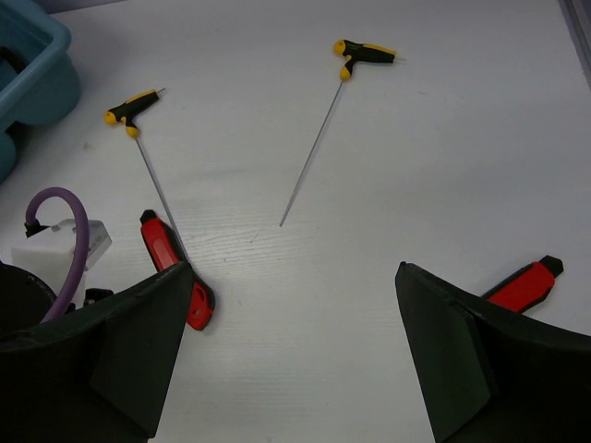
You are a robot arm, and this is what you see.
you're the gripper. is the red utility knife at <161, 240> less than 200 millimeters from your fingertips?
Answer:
No
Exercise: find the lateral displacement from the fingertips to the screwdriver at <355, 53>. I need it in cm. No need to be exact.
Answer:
For the screwdriver at <355, 53>: 8 centimeters to the right.
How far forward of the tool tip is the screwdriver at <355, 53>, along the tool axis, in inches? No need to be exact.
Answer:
Approximately 14 inches.
